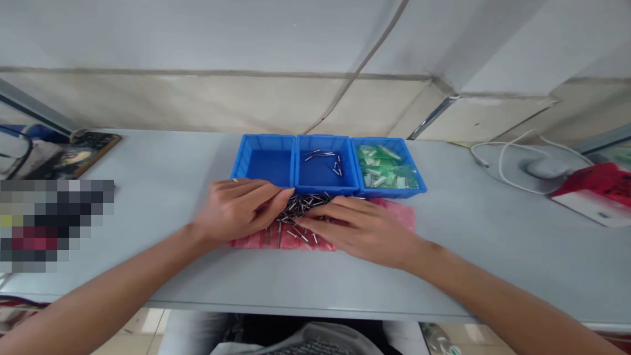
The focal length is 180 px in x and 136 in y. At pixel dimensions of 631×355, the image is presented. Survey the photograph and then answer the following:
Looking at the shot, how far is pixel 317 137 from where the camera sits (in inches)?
13.09

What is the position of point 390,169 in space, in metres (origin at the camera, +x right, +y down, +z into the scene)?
(0.120, -0.016, 0.302)

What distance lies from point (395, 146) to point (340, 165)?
0.12 m

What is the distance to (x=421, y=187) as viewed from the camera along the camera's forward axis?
283mm

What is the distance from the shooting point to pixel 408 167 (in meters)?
0.30

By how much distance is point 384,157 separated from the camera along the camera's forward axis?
1.031ft

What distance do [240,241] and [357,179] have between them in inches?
8.16

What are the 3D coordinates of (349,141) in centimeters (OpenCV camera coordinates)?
(6.0, -8.7, 33.1)

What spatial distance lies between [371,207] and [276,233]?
13.5cm

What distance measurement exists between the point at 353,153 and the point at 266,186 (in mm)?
187

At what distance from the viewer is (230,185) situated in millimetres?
177

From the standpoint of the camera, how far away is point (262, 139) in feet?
1.08

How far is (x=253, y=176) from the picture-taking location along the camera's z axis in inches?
12.62

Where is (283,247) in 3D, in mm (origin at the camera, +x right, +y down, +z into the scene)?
(-44, 127, 231)

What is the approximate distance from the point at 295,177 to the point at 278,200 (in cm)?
9.0

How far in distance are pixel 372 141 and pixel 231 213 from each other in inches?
11.82

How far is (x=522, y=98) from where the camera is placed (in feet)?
1.15

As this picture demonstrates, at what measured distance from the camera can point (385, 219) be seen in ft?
0.69
